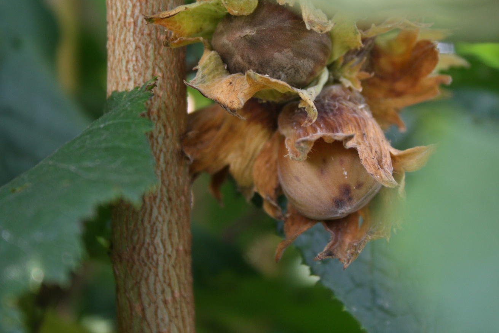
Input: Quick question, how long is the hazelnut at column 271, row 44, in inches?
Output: 0.7
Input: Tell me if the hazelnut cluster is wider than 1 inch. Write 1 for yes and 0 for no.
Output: 1
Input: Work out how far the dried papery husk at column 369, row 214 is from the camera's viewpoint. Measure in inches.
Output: 5.1
